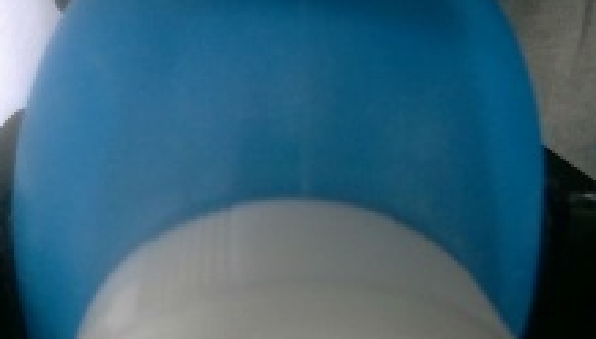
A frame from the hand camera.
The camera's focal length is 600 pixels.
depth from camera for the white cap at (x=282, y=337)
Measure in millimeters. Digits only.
47
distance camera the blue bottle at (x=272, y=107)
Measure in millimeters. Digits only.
66
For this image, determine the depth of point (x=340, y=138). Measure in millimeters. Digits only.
67
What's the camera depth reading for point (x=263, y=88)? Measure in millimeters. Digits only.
66
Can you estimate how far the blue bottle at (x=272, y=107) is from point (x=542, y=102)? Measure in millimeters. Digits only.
344
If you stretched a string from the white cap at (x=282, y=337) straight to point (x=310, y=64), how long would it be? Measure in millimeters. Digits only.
32
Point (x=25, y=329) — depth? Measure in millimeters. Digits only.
75
